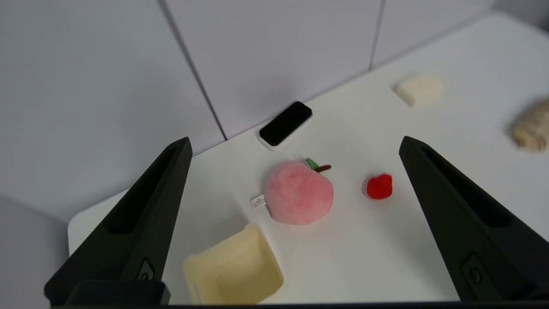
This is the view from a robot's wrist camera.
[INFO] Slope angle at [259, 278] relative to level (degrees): 6
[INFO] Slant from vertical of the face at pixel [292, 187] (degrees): 72
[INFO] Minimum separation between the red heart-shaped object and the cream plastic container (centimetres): 20.9
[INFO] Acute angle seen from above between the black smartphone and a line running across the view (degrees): 43
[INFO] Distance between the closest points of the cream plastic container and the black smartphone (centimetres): 22.0
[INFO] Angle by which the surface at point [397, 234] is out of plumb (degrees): 90
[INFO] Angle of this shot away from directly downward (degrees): 34
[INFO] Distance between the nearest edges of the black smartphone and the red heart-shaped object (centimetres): 19.2
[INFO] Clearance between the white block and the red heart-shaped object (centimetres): 20.9
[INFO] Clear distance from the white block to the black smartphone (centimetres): 20.7
